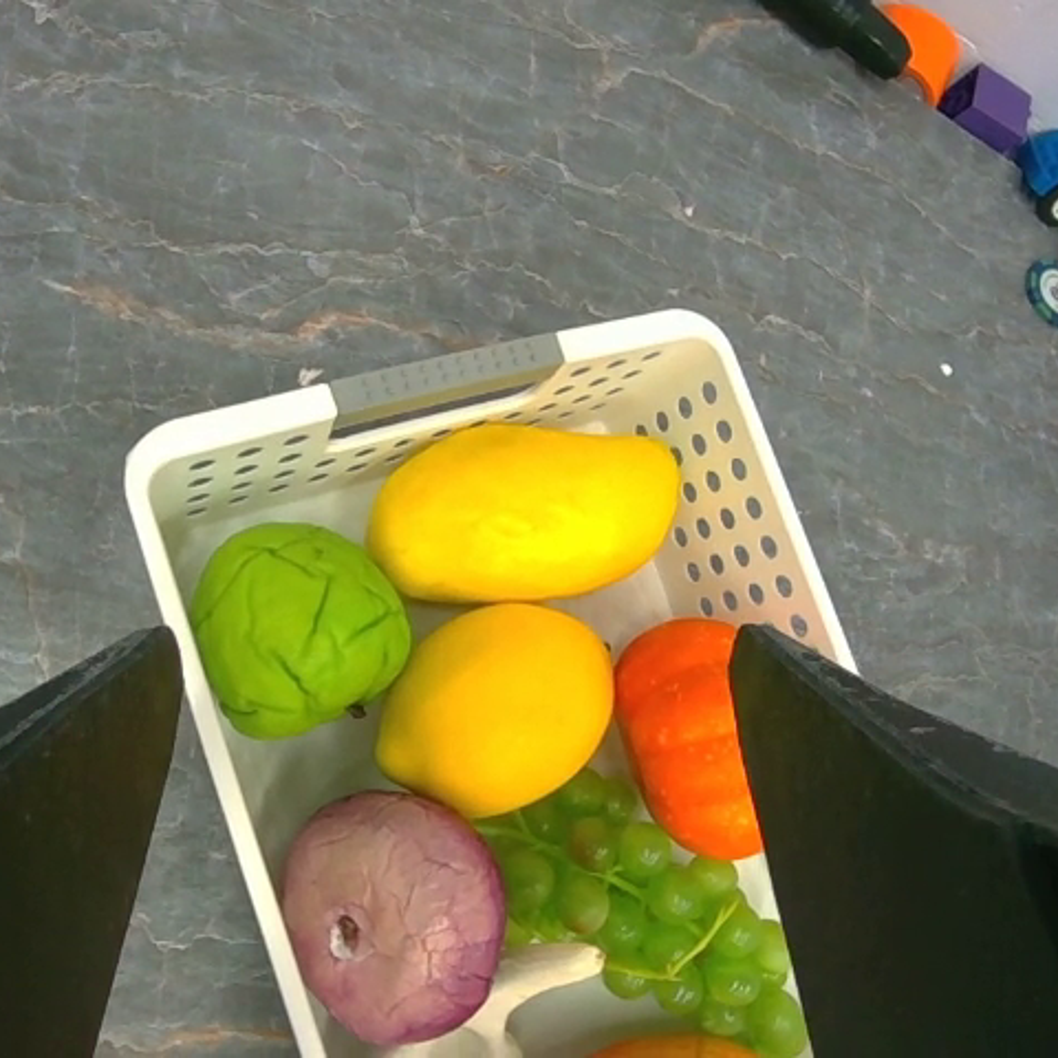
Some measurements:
In the frame, the basket at x=285, y=457 relative to the yellow mango at x=525, y=512 is on the left.
direction to move the orange pumpkin at x=675, y=717 to reach the basket at x=285, y=457, left or right: left
The answer for where the orange pumpkin at x=675, y=717 is vertically in the image relative to the basket at x=285, y=457 is down.
Vertical direction in the photo, the orange pumpkin at x=675, y=717 to the yellow mango at x=525, y=512: up.
